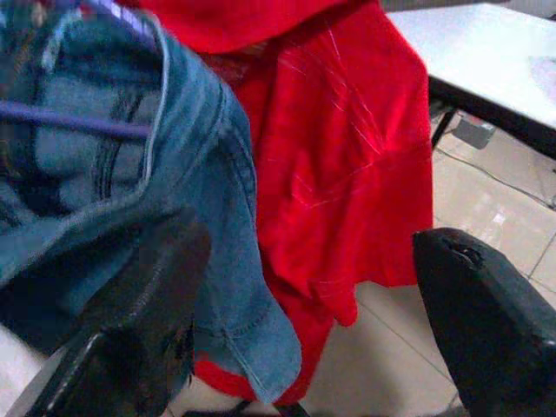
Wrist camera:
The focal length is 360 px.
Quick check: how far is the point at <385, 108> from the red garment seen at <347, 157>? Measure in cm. 4.8 centimetres
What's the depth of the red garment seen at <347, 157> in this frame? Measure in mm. 288 millimetres
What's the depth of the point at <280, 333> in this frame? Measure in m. 0.329 metres
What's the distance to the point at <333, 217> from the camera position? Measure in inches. 12.7 inches
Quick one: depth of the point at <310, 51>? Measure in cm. 26.0 centimetres
